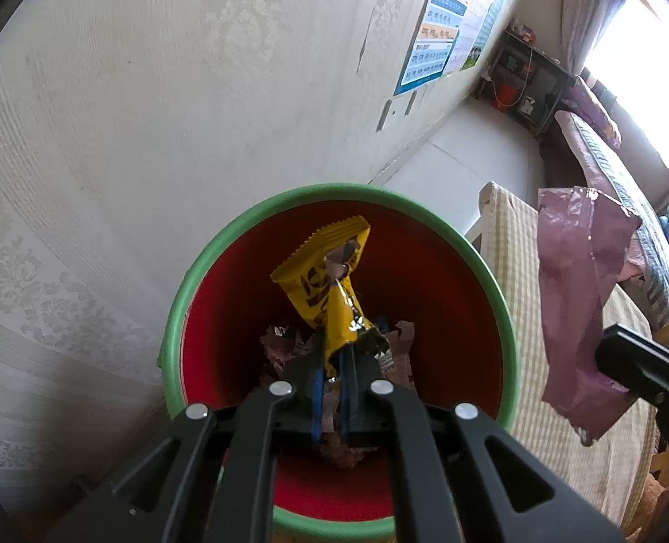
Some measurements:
Does point (224, 329) lie beyond 13 cm of the camera?

Yes

In this photo, does point (374, 214) lie less than 10 cm from the point the shot was taken from?

No

Which object, point (136, 330) or point (333, 234), has more distance to the camera? Reply in plain English.

For point (136, 330) versus point (333, 234), the deeper object is point (136, 330).

Distance between point (333, 234) and point (126, 198) please
Reply in plain English.

Taking depth into account, point (333, 234) and point (126, 198) are 18.1 cm apart.

How far does point (382, 313) lie from the point of view of this shot? Reply in plain English.

Seen from the camera, point (382, 313) lies at a depth of 29.3 cm.

Depth to point (367, 435), please. Reply in plain English.

Point (367, 435) has a depth from the camera of 6.5 cm.

